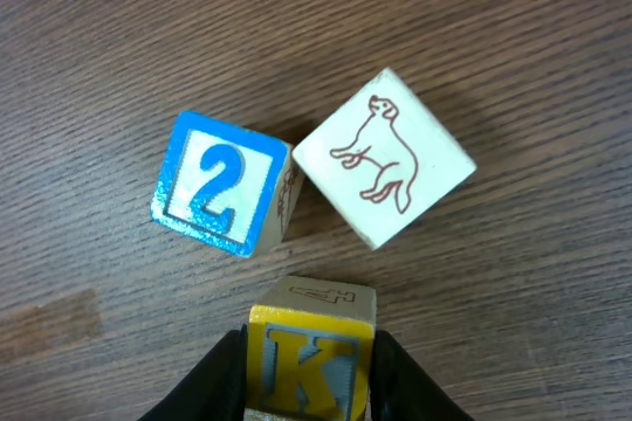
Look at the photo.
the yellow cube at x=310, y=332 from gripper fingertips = 10 mm
